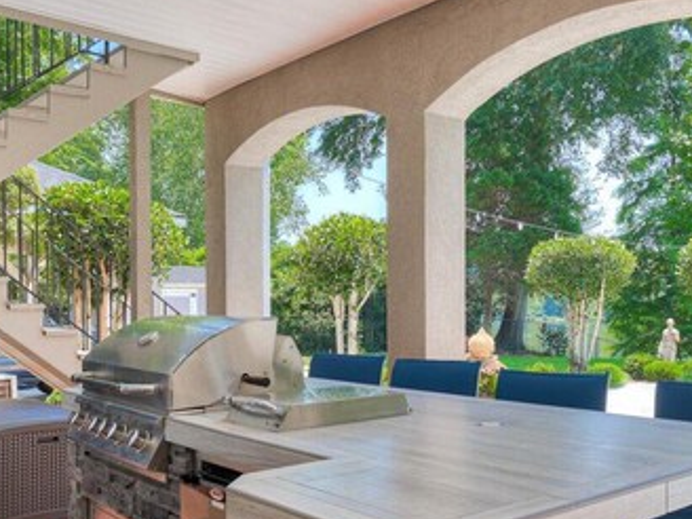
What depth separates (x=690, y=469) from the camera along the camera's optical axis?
1456mm

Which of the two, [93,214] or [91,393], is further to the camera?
[93,214]

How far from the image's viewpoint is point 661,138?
547 inches

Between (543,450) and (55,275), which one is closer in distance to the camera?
(543,450)

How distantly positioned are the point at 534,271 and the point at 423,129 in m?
5.30

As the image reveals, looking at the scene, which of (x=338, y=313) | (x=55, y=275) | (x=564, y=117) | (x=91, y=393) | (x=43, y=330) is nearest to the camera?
(x=91, y=393)

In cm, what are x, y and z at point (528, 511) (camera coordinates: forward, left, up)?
(117, -30, -41)

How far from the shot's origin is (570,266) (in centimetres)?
920

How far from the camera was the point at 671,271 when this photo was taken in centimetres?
1329

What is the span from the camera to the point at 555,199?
14.8 meters

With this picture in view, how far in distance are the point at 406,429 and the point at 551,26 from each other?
273 cm

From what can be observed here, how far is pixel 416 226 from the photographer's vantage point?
15.5 ft

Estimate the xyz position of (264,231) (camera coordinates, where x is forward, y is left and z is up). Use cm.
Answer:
(698, 73, 25)

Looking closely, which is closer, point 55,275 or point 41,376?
point 41,376

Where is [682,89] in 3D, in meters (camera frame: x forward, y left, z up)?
(13.86, -6.38, 3.20)

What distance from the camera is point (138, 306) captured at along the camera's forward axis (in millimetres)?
6134

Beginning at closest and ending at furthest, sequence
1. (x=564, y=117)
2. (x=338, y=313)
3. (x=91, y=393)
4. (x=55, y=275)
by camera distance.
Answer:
(x=91, y=393)
(x=55, y=275)
(x=338, y=313)
(x=564, y=117)

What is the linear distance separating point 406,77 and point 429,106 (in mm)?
320

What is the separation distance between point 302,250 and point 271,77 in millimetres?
2944

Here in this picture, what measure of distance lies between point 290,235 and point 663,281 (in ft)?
27.3

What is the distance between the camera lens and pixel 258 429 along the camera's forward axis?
6.30ft

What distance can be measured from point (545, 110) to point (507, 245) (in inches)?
113

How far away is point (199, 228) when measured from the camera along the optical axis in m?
19.7
